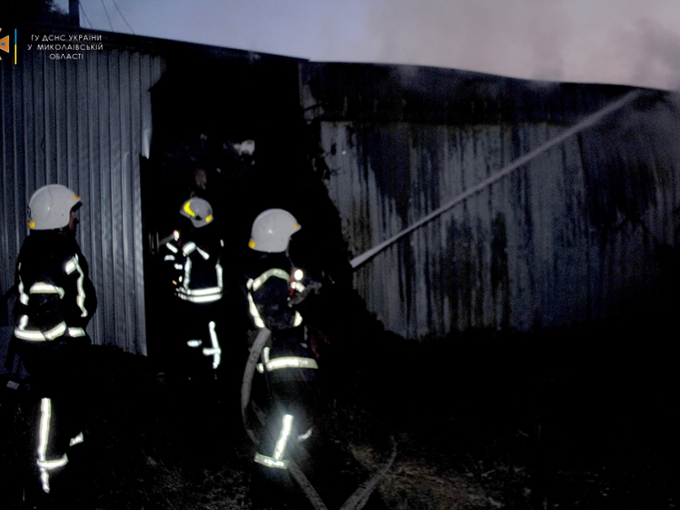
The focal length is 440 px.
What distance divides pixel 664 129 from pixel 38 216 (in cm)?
887

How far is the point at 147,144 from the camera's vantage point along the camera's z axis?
18.4ft

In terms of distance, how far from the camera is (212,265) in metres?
5.21

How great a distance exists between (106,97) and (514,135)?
5.72 m

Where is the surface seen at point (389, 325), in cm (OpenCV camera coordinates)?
(69, 99, 619)

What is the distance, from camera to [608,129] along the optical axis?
711 centimetres

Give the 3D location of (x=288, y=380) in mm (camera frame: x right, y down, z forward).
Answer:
(-380, 929, 3256)

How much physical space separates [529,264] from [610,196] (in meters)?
1.83

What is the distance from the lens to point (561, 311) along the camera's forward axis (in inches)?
270

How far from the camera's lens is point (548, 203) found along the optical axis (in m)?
6.85

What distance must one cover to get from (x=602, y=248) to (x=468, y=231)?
7.64 feet

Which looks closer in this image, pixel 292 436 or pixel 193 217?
pixel 292 436

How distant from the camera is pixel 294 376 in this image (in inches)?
128

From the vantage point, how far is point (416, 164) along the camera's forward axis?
6.34 m

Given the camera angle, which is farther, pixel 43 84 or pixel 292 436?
pixel 43 84

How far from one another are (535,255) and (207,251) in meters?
4.83

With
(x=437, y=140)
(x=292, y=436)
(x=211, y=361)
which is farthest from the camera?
(x=437, y=140)

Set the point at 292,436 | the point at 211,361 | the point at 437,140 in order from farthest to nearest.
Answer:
the point at 437,140, the point at 211,361, the point at 292,436

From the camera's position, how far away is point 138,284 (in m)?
5.52

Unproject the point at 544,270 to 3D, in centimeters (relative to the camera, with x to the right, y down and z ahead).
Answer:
(314, 24, 681)

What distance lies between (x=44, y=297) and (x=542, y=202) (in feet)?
21.3

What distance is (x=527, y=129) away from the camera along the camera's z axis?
267 inches

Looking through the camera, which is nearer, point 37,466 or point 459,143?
point 37,466
